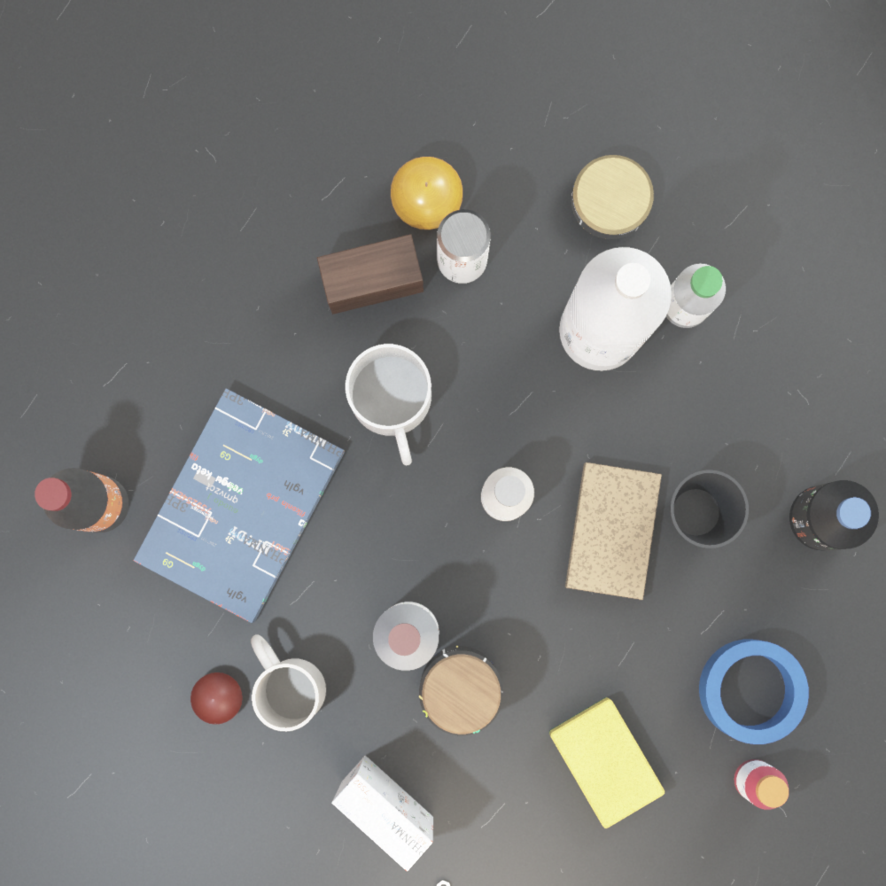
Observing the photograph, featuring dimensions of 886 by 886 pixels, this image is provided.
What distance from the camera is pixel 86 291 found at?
1830mm

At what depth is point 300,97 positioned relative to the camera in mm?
1847

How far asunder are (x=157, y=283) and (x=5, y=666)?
43.4 centimetres

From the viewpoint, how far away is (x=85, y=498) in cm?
164.4

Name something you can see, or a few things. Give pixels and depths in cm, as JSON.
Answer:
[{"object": "ball", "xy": [216, 698], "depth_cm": 174.5}, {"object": "can", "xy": [612, 197], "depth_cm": 180.3}]

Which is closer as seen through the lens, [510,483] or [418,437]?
[510,483]

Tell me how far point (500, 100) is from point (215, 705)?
2.321 feet

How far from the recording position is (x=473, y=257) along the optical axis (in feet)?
5.577

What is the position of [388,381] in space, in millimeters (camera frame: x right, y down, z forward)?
(-58, -65, 1819)

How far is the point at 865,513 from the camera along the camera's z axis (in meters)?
1.667

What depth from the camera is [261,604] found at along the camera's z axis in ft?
5.841

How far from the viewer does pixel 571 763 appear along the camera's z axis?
5.770 feet

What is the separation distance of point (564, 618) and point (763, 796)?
0.274 meters

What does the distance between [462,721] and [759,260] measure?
590 mm

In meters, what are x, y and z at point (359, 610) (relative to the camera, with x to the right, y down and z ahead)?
(-0.088, 0.177, 1.805)

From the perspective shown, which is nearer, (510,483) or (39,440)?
(510,483)

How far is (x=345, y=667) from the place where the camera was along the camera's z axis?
1.800m
